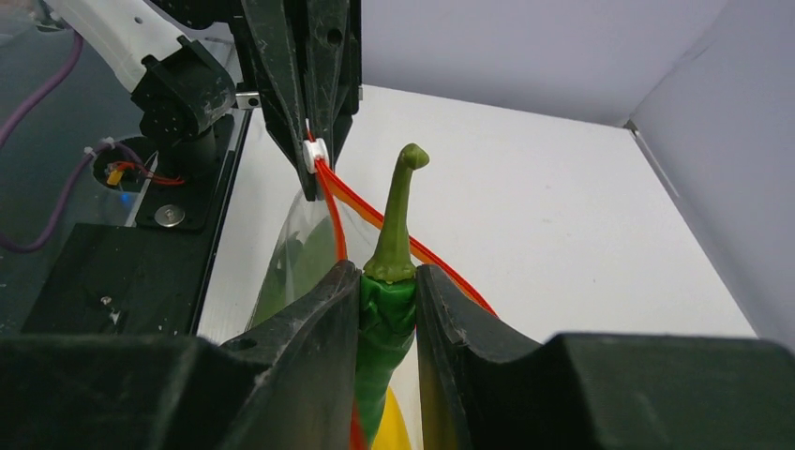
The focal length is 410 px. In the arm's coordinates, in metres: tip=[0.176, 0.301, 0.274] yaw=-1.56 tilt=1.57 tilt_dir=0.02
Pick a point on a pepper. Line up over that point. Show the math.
Pepper: pixel (387, 307)
Going straight down, the gripper lands at: (387, 272)
Offset right in the image ~ -0.002 m
Offset up in the image ~ -0.020 m
Image right, in the arm's axes = (cos(yaw), sin(yaw)) = (cos(-1.56), sin(-1.56)) = (0.011, -1.000)
Image up, in the arm's axes = (-sin(yaw), cos(yaw)) = (1.000, 0.011)
Move = offset right * image right + offset up * image up = -0.002 * (0.011, -1.000) + (-0.020) * (1.000, 0.011) = (-0.020, 0.002) m
New position = tip + move = (0.176, 0.301) + (-0.020, 0.002) = (0.156, 0.303) m
Length of the move = sqrt((-0.020)**2 + 0.002**2) = 0.02010 m
Lined up to begin with (within 0.02 m)? 0.02010 >= 0.02, so no
